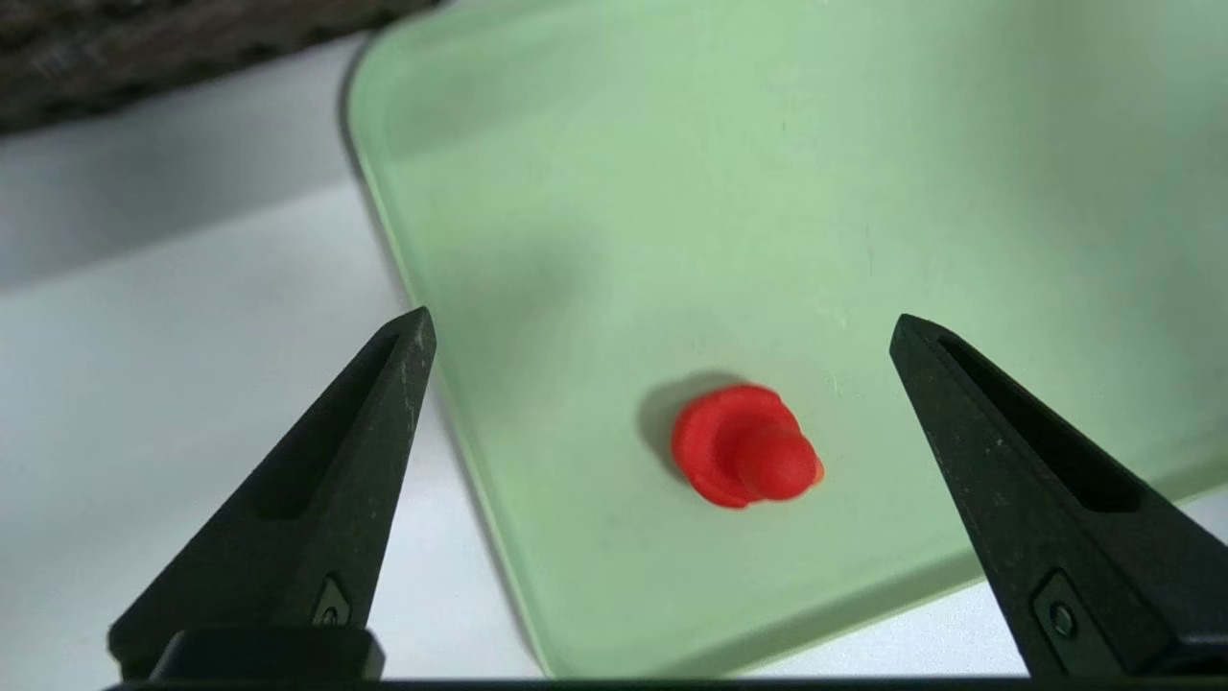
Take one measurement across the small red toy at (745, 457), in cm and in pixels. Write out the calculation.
True size ≈ 4.2 cm
Edges: (707, 394), (771, 499)
Size in the image = √((771 − 707)² + (499 − 394)²) = 123 px
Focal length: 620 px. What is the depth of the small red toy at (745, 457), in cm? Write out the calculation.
Depth = focal length × true size / size in the image = 620 × 4.2 / 123 = 21.2 cm
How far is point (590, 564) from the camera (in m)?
0.243
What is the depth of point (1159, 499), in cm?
7.5
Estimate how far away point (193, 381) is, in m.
0.228
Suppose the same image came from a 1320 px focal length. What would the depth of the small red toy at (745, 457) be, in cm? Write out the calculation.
Depth = focal length × true size / size in the image = 1320 × 4.2 / 123 = 45.1 cm
